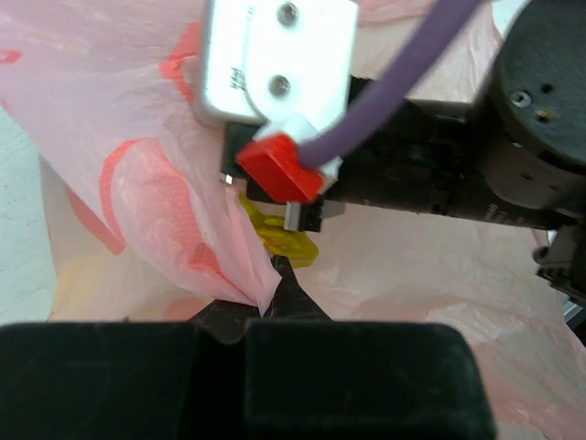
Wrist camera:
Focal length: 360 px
[request] What's the distance from my viewpoint to the spot at <55, 221>?
[reply] roughly 28.9 cm
[request] please estimate depth for the spot at <428, 116>
[reply] roughly 15.7 cm
[request] Is the spot at <425, 287> nearer the camera than the spot at <403, 115> is?
[reply] no
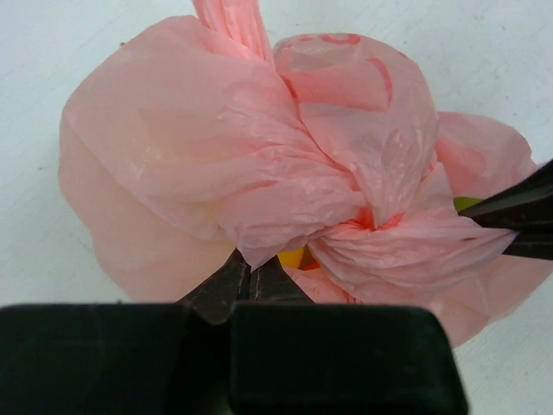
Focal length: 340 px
[request] What's the distance from my viewpoint to the spot at <45, 164>?
[reply] roughly 28.1 cm
[request] please estimate depth for the spot at <301, 95>
[reply] roughly 12.6 cm
[request] Is the spot at <378, 38> nearer the camera than the spot at <229, 293> is?
[reply] no
